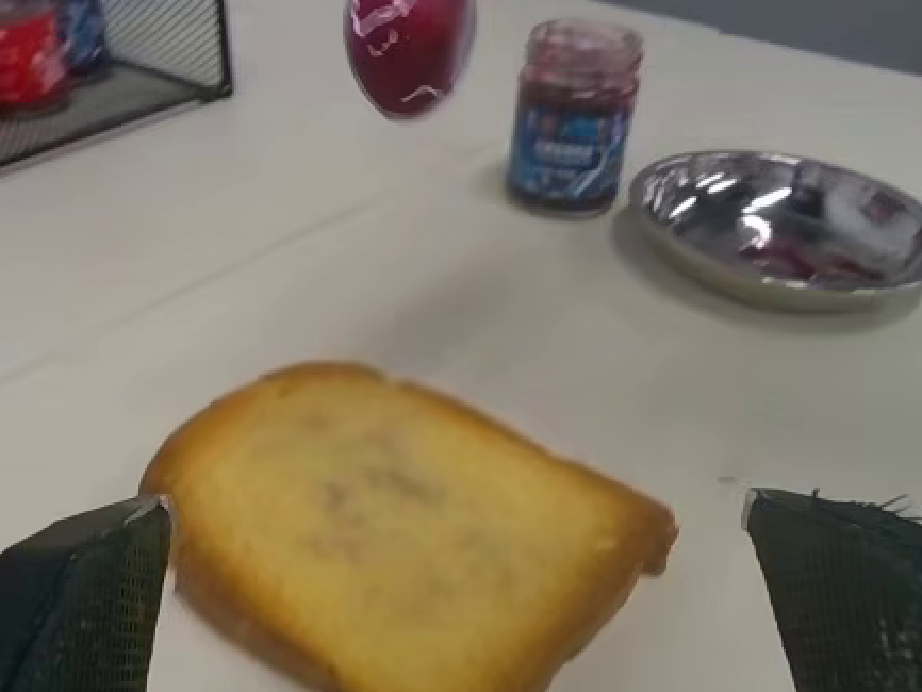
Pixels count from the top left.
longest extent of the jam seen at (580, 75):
88 millimeters
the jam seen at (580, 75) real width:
54 millimeters
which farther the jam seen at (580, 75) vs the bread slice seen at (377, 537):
the jam
